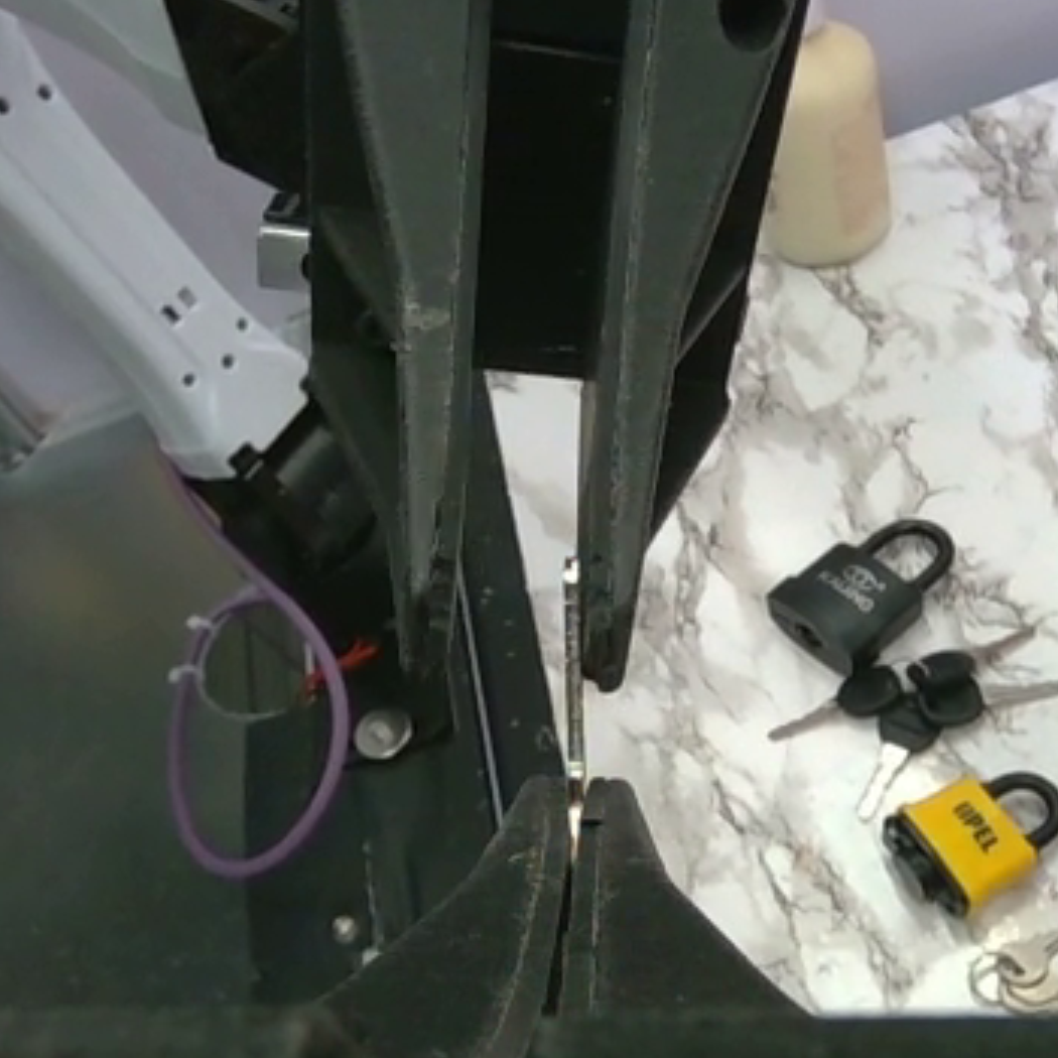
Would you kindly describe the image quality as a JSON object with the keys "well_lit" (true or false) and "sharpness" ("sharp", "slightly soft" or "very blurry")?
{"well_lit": true, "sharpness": "slightly soft"}
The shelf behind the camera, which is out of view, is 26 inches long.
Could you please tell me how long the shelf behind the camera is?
The shelf behind the camera is 26 inches long.
Guess how far the black padlock at pixel (863, 587) is from the lens.
544mm
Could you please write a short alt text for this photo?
Robot grippers beside padlocks and keys
depth of the yellow padlock at pixel (977, 832)
463mm
What width must the gripper clear to close on the yellow padlock at pixel (977, 832)?
44mm
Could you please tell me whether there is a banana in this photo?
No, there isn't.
